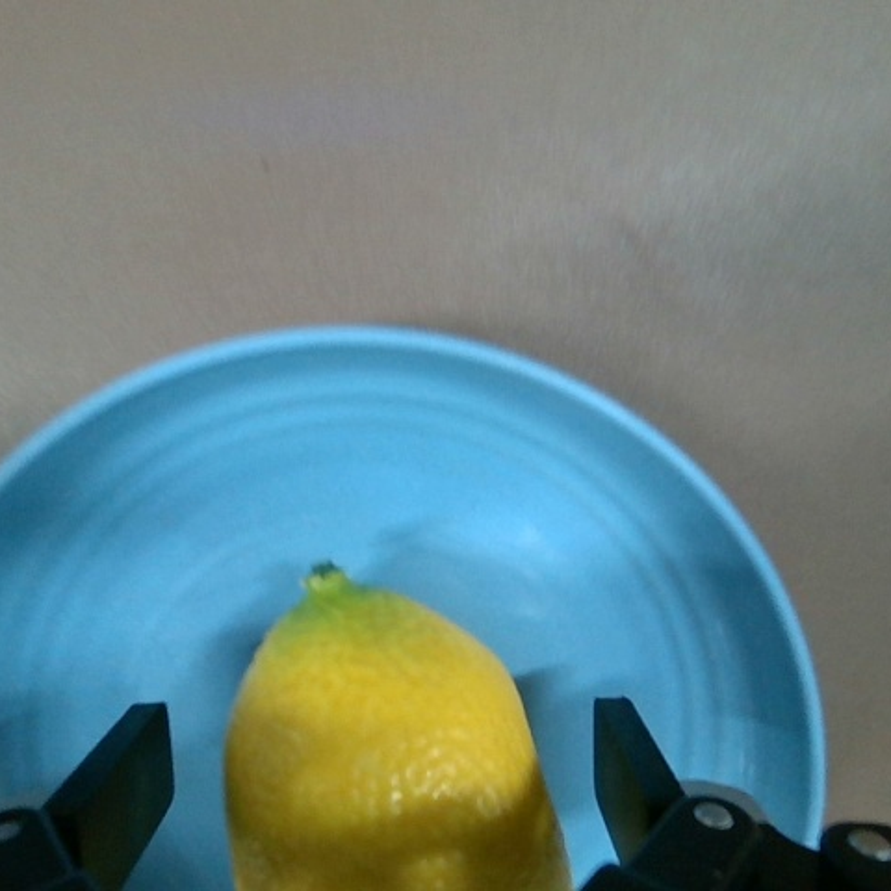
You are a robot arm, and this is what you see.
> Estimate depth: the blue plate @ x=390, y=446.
16.1 cm or so.
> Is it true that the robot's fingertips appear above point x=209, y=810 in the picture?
Yes.
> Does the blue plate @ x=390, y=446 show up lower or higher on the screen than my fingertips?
The blue plate @ x=390, y=446 is higher in the picture.
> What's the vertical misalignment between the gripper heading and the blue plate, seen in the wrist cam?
6.0 cm up.
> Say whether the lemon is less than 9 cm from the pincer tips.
Yes.
